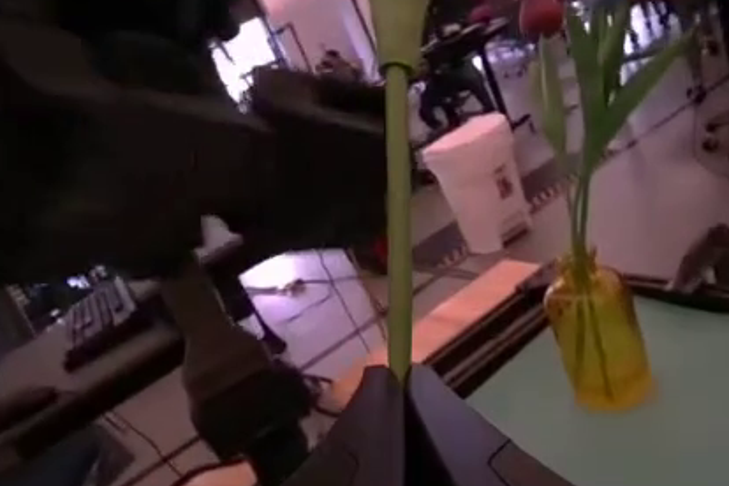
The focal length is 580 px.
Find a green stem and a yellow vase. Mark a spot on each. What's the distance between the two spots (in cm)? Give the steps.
Green stem: pixel (395, 71), depth ~ 11.4 cm
Yellow vase: pixel (590, 305), depth ~ 42.5 cm
Gap in the image plane ~ 17.9 cm
Depth gap = 42.5 - 11.4 = 31.1 cm
Total distance = sqrt(gap in the image plane**2 + depth gap**2) = sqrt(17.9**2 + 31.1**2) = 35.9 cm
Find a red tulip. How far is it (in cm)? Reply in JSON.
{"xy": [543, 9], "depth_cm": 44.1}
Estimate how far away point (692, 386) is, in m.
0.43
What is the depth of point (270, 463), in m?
0.47
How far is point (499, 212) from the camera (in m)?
2.98
